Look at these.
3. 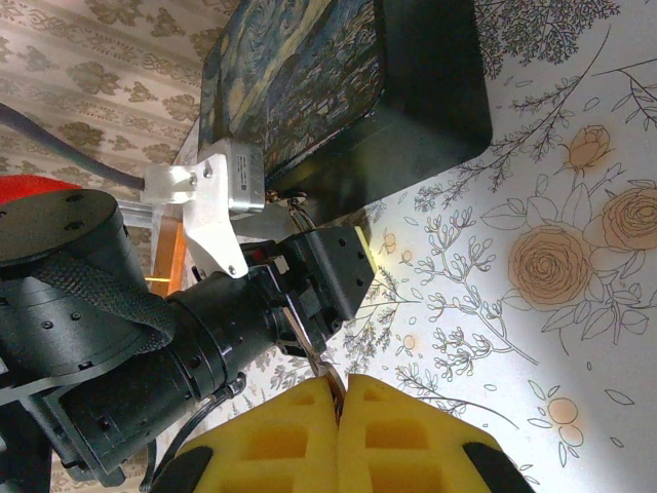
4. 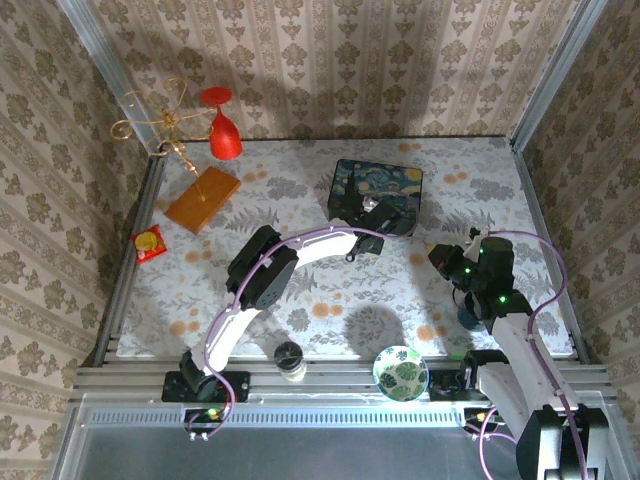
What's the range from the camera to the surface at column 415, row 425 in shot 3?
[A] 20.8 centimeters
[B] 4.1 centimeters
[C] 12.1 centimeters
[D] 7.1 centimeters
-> D
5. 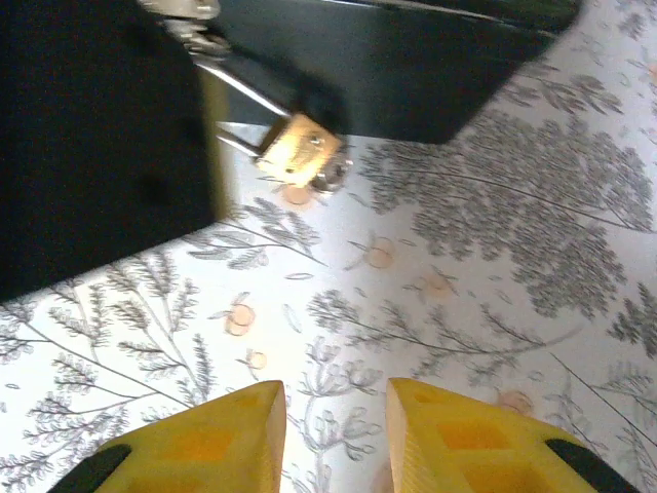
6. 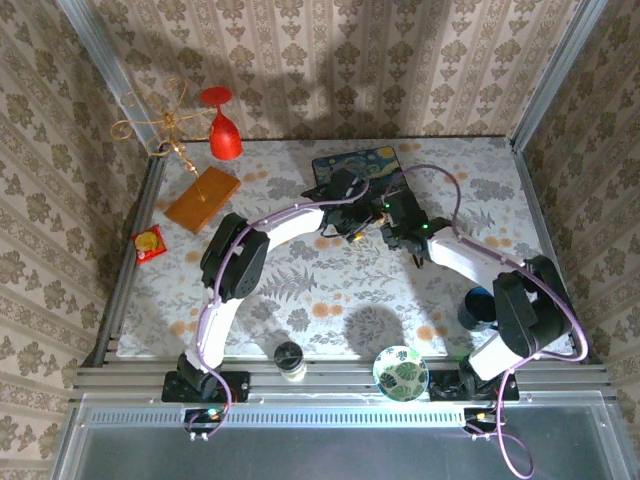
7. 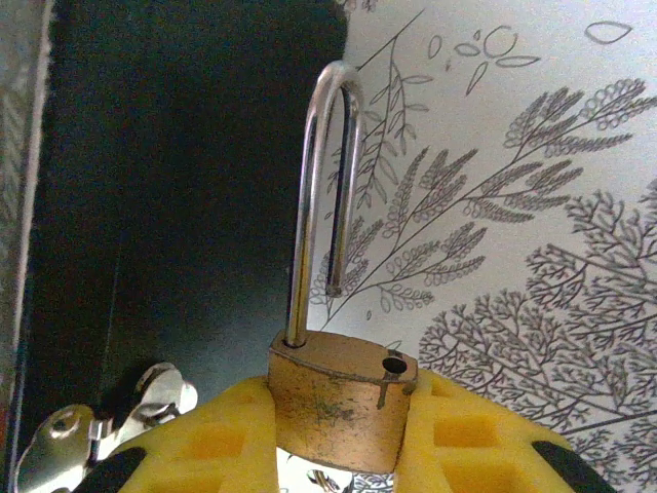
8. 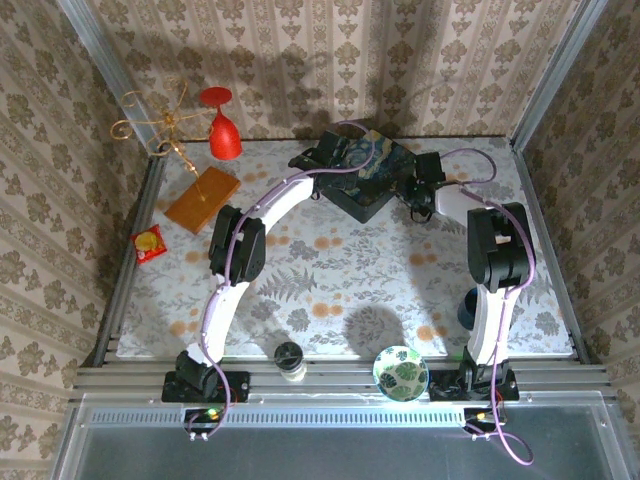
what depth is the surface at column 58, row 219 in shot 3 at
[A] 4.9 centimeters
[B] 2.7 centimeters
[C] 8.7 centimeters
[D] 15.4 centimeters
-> D
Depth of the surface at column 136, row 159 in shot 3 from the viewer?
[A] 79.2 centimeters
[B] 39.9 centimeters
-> A
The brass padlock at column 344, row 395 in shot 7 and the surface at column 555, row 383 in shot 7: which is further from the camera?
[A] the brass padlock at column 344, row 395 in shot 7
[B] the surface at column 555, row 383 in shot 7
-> B
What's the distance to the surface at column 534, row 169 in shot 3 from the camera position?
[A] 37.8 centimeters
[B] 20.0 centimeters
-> B
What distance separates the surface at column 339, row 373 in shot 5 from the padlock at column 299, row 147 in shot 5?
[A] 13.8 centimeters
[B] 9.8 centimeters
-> B
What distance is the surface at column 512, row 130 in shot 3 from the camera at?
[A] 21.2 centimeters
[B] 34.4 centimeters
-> A
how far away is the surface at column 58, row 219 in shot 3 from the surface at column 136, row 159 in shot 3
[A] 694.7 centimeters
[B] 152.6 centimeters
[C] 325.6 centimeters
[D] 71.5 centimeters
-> D
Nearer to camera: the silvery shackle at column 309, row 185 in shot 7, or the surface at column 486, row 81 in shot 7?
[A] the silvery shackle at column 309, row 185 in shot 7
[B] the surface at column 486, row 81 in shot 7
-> A
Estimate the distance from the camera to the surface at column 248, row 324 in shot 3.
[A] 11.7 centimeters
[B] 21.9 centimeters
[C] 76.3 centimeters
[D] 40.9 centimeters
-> B
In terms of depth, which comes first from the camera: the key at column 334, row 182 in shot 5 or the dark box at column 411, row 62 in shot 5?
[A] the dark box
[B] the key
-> A
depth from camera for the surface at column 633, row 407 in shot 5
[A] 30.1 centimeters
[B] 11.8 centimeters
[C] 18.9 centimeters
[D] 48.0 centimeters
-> C
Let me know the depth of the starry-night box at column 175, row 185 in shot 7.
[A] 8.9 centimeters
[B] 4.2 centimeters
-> A
